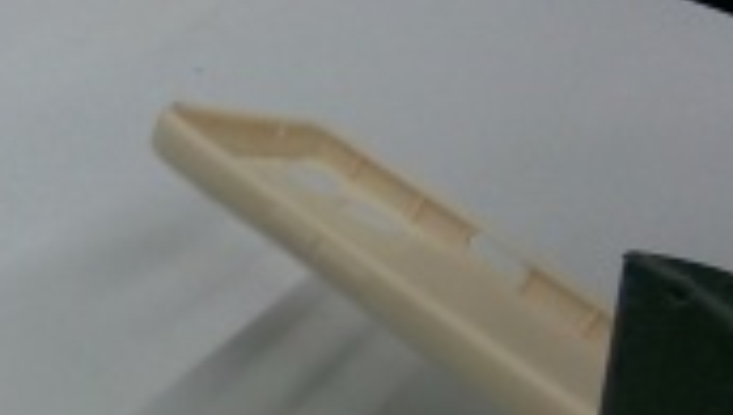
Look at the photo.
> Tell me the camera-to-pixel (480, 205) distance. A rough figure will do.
371 millimetres.
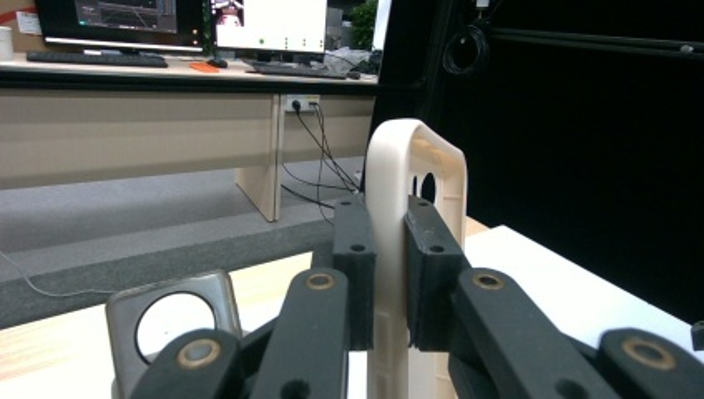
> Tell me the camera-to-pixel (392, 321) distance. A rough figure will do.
96 millimetres.
